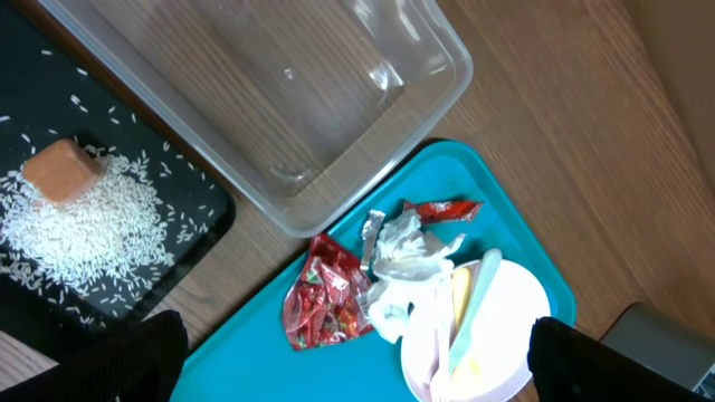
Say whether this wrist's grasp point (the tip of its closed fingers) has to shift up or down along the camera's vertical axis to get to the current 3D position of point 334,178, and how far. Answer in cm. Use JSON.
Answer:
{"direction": "up", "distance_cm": 5.7}

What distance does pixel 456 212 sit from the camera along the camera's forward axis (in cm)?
36.6

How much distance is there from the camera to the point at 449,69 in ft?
0.90

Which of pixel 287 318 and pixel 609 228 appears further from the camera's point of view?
pixel 609 228

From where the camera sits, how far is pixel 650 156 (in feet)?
1.49

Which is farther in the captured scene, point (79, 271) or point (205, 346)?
point (205, 346)

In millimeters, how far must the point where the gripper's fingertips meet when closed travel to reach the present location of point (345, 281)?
237

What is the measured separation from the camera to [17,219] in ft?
0.94

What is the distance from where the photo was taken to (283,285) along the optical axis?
347mm

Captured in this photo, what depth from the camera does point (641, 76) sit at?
0.43 meters

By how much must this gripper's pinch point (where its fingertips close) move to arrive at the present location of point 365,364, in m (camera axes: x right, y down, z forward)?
(0.009, 0.140, 0.291)

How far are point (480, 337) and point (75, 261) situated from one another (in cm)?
40.4

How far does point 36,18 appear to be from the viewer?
0.27 meters

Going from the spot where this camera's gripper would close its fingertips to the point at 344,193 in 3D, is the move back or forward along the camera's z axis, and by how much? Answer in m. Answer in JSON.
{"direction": "forward", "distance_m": 0.170}

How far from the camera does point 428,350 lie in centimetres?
39.4

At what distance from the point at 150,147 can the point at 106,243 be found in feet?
0.29

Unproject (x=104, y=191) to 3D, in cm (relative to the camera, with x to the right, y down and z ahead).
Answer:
(-21.0, -0.9, 29.7)

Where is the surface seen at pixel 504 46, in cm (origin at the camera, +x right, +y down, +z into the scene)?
(15.2, -16.3, 37.6)

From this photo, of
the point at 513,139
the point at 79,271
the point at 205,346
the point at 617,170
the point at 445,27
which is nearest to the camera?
the point at 445,27

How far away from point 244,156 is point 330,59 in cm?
11.9

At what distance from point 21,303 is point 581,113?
57.6 cm

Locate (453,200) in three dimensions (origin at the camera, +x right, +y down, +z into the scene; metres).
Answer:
(0.100, -0.002, 0.384)

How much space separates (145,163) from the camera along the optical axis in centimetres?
30.2

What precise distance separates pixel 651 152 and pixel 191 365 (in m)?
0.58

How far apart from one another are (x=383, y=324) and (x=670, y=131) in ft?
1.44

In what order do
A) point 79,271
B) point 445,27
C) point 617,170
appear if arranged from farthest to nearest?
point 617,170 > point 79,271 > point 445,27

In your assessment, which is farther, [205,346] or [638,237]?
[638,237]
